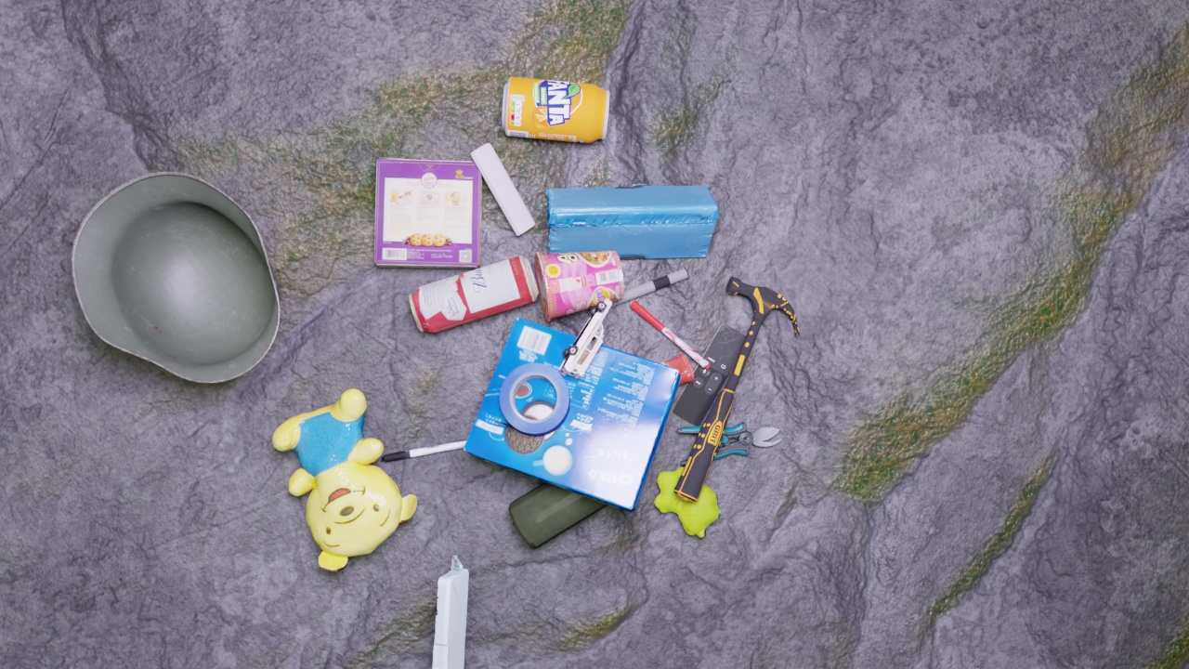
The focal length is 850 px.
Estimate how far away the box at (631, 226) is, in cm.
118.7
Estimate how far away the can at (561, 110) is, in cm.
117.3
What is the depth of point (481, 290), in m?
1.132
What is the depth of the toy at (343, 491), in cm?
114.2
